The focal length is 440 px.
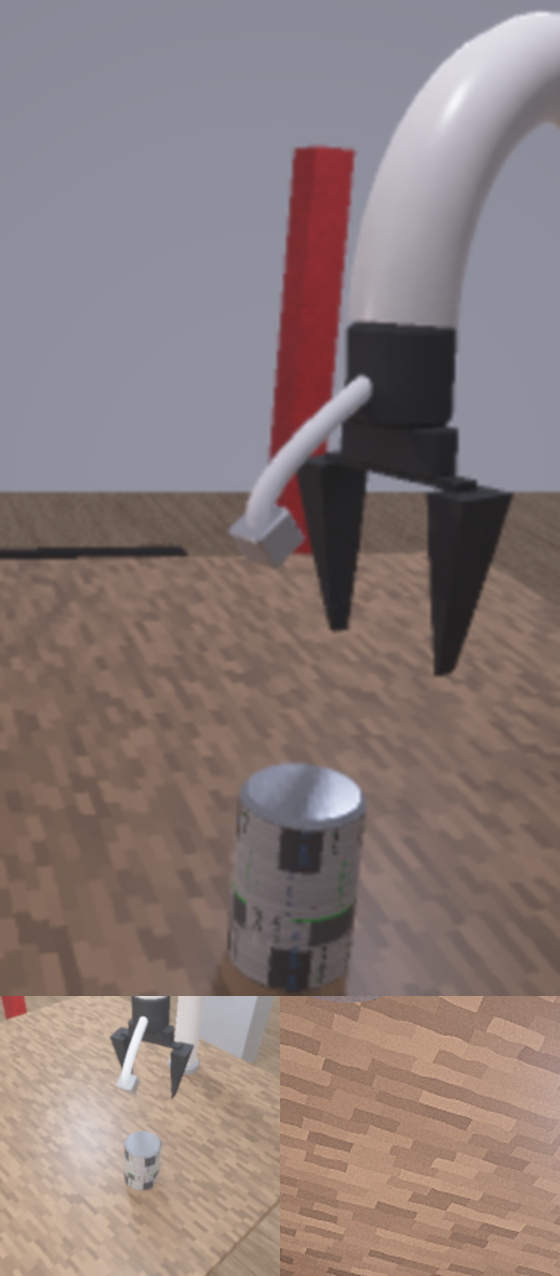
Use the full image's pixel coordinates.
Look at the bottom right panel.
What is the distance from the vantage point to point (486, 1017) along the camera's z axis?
0.854 feet

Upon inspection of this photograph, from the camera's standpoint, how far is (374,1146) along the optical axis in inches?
12.51

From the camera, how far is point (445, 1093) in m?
0.291

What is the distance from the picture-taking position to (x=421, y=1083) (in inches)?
11.28

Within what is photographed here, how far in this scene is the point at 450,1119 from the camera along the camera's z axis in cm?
30.4

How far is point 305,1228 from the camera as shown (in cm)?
37.2

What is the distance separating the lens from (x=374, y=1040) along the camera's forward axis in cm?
26.8
